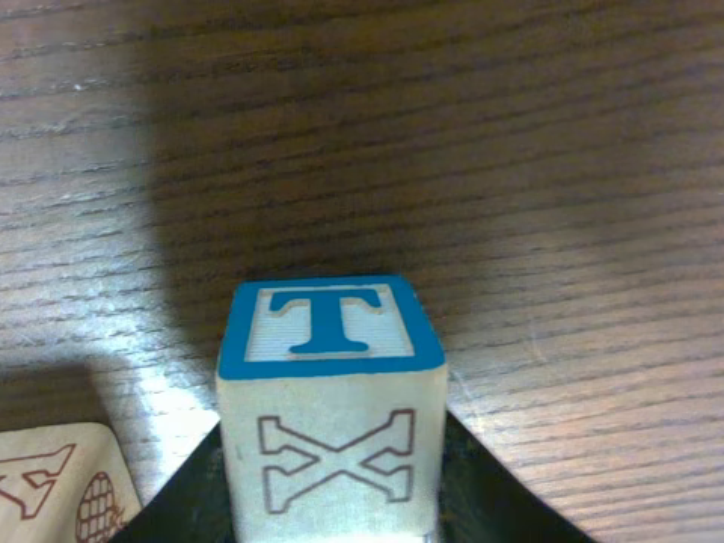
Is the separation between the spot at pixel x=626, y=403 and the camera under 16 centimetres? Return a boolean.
True
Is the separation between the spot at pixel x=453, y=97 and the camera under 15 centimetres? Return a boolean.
True
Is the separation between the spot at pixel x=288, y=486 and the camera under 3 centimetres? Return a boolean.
False
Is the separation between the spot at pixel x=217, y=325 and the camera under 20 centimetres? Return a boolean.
True
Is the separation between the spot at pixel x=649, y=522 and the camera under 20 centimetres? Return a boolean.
True
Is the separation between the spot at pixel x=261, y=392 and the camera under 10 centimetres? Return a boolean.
True
